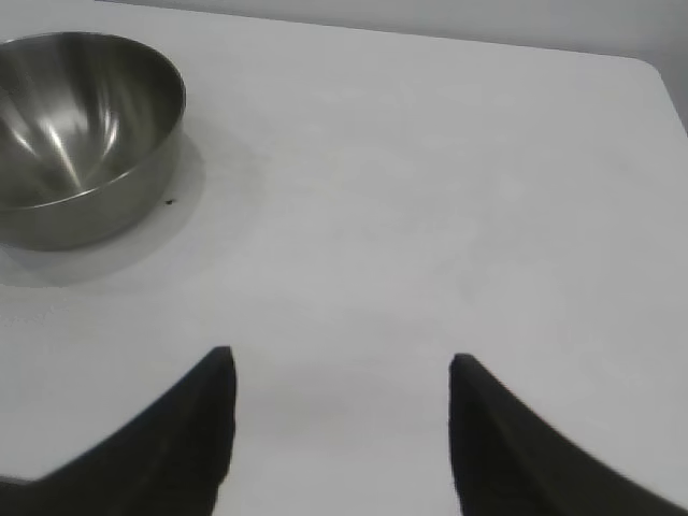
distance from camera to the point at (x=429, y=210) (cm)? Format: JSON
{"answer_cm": 42.5}

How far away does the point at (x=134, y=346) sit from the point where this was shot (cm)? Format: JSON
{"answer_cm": 34.9}

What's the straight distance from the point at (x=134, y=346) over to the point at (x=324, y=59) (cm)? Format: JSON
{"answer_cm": 33.7}

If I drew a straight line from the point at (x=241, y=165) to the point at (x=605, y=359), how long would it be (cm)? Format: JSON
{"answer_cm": 30.3}

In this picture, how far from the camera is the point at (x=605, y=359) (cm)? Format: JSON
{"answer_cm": 35.5}

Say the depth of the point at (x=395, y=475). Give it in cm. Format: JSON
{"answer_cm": 30.8}

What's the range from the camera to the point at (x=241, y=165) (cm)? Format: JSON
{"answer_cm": 45.1}

